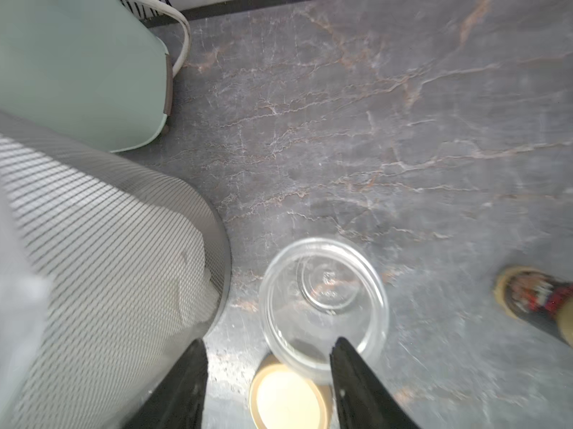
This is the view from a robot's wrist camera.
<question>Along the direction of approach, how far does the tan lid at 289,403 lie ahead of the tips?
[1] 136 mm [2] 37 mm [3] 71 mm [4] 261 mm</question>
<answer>3</answer>
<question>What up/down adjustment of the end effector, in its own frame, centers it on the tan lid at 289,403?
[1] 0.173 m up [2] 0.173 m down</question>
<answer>2</answer>
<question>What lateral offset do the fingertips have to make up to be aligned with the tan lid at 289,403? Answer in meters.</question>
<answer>0.018 m to the right</answer>
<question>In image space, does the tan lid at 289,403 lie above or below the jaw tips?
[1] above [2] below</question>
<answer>2</answer>
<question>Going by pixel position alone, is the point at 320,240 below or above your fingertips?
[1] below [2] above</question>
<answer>2</answer>
